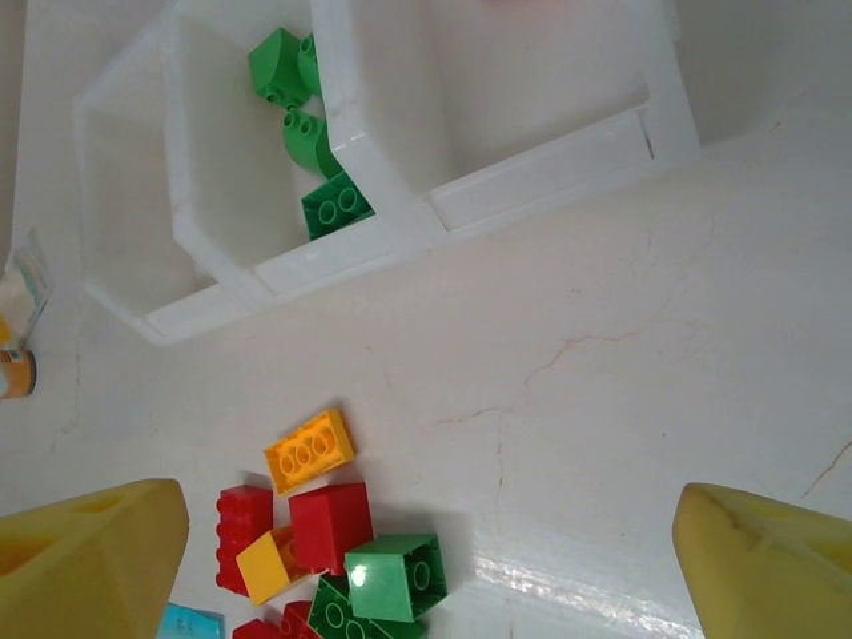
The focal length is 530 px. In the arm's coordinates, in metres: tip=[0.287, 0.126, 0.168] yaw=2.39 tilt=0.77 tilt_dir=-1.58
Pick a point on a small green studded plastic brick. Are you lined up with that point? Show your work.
Small green studded plastic brick: pixel (394, 571)
Going straight down, the gripper lands at: (628, 421)
Error right in the picture: about -0.103 m
Error up in the picture: about -0.076 m
Picture right, in the arm's axes = (cos(yaw), sin(yaw)) = (cos(2.39), sin(2.39)) = (-0.731, 0.683)
Picture up, in the arm's axes = (-sin(yaw), cos(yaw)) = (-0.683, -0.731)
Move = error right * picture right + error up * picture up = -0.103 * (-0.731, 0.683) + (-0.076) * (-0.683, -0.731) = (0.127, -0.015) m
Target = tip + move = (0.287, 0.126) + (0.127, -0.015) = (0.414, 0.111) m
Length of the move = sqrt(0.127^2 + (-0.015)^2) = 0.128 m
Lined up (within 0.02 m)? 0.128 >= 0.02, so no
